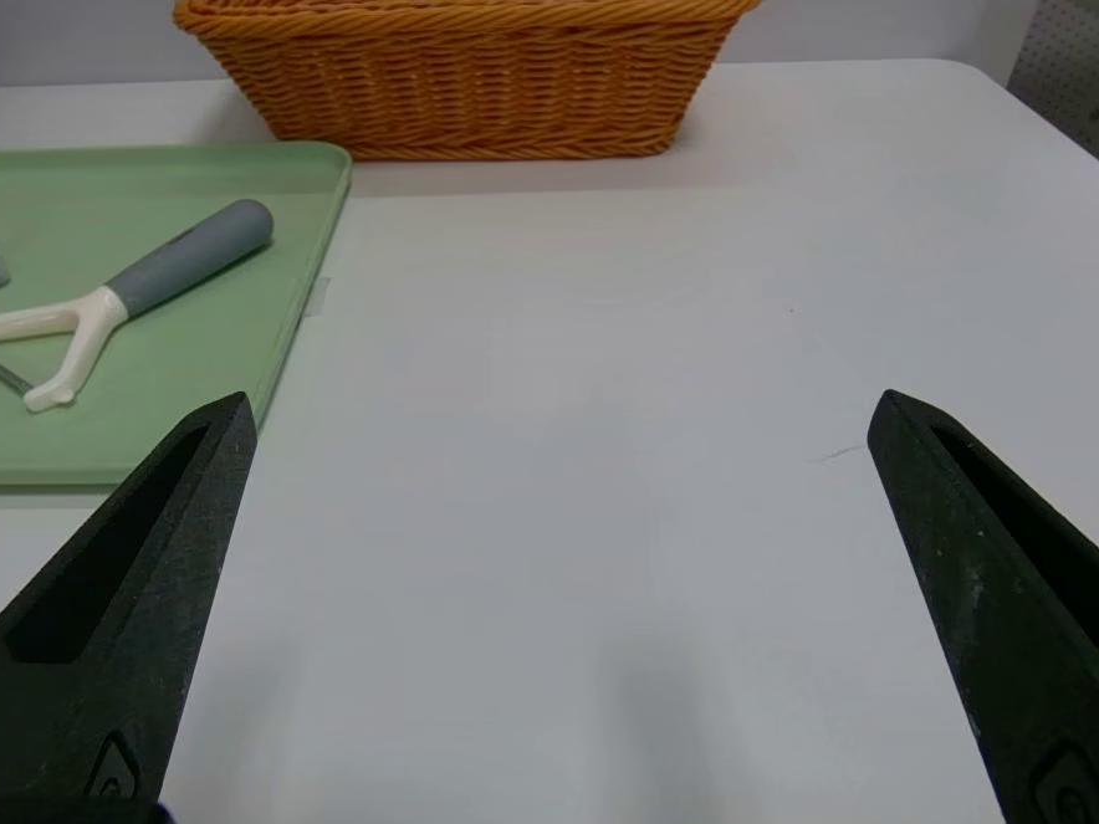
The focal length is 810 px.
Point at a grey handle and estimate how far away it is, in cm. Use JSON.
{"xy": [231, 234], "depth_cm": 36.1}
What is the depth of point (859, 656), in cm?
21.1
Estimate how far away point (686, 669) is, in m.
0.211
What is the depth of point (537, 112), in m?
0.429
